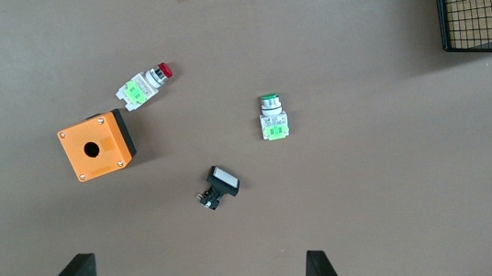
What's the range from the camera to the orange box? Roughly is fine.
About 49 cm.
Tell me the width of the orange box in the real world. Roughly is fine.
About 9 cm.
